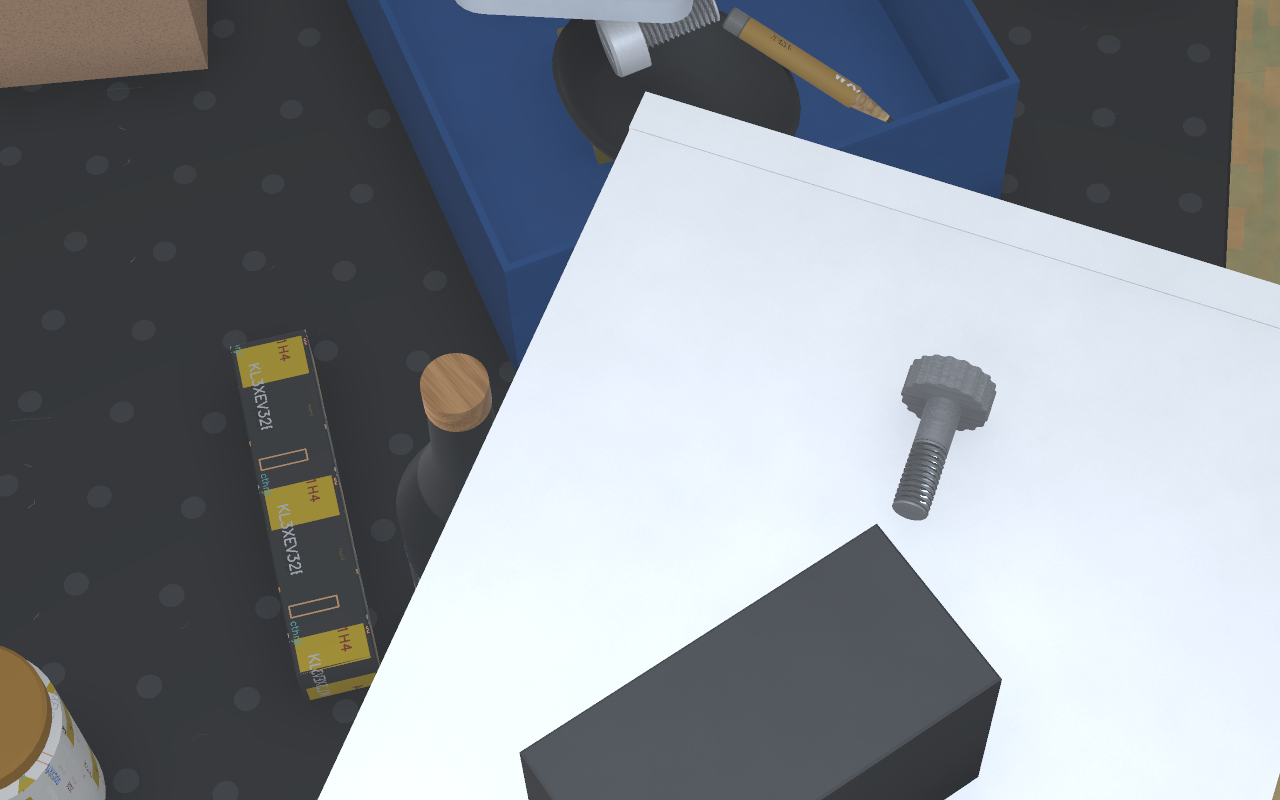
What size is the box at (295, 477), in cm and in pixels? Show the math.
True size ≈ 20.7 cm
Edge pixels: (265, 338), (342, 692)
Size in pixels = √((342 - 265)² + (692 - 338)²) = 362 px
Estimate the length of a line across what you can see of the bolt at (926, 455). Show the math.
True size ≈ 5.3 cm
Edge pixels: (906, 518), (959, 360)
Size in pixels = √((959 - 906)² + (518 - 360)²) = 167 px
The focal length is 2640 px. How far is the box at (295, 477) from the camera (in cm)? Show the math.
Distance from the camera = focal length · true size / size in pixels = 2640 · 20.7 / 362 = 151.0 cm
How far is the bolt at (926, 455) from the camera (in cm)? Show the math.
Distance from the camera = focal length · true size / size in pixels = 2640 · 5.3 / 167 = 83.8 cm
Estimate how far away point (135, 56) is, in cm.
157.7
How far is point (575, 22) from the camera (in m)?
1.501
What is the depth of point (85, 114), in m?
1.583
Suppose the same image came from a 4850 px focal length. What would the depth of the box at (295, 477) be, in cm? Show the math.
Distance from the camera = focal length · true size / size in pixels = 4850 · 20.7 / 362 = 277.3 cm
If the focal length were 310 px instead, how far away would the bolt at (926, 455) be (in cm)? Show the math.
Distance from the camera = focal length · true size / size in pixels = 310 · 5.3 / 167 = 9.8 cm
